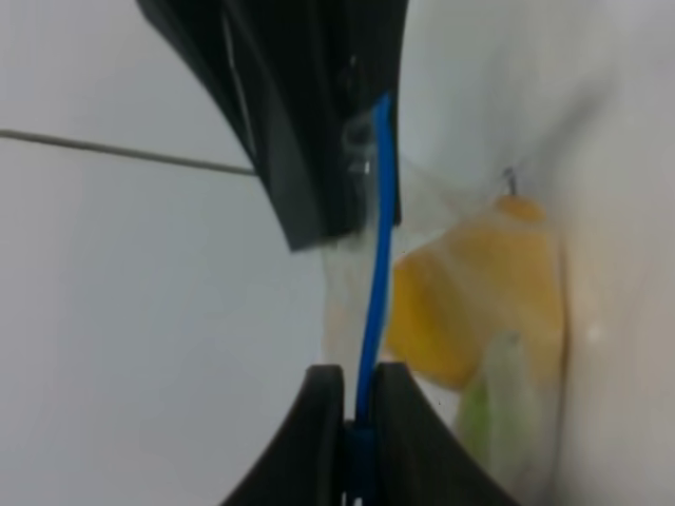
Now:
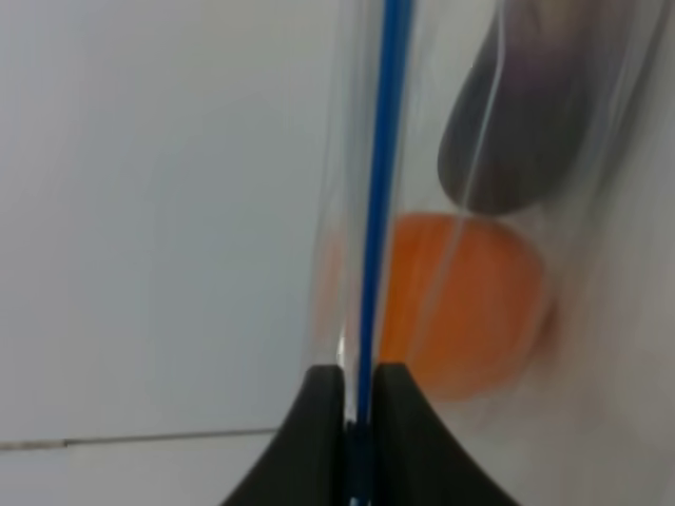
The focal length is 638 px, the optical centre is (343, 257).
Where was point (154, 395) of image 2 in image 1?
out of view
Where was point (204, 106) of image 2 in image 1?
[165, 425]
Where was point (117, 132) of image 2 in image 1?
[80, 446]
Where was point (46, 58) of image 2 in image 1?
[29, 376]
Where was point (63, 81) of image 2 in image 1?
[40, 398]
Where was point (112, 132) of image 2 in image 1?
[75, 446]
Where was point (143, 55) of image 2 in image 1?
[118, 377]
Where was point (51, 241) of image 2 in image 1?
out of view
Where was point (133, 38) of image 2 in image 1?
[112, 362]
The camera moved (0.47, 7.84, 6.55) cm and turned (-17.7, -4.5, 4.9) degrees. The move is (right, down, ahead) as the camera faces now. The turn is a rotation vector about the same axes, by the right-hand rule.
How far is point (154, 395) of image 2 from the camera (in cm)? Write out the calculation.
In image 1: out of view, so can't triangulate
Estimated depth ≈ 43.1 cm
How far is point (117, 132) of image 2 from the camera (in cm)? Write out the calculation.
In image 1: (80, 446)
Lens distortion: small
Corrected for the turn = (80, 446) rotated by (17.7, 4.5, -4.9) degrees = (155, 259)
Parallax in y = 259 - 132 = 127 px
Pixels from centre = 259 - 257 = 2 px
Depth = (focal length × move down - pixels from centre × move ahead) / parallax = (638 × 7.84 - 2 × 6.55) / 127 = (5001.92 - 13.1) / 127 = 4988.82 / 127 = 39.3 cm
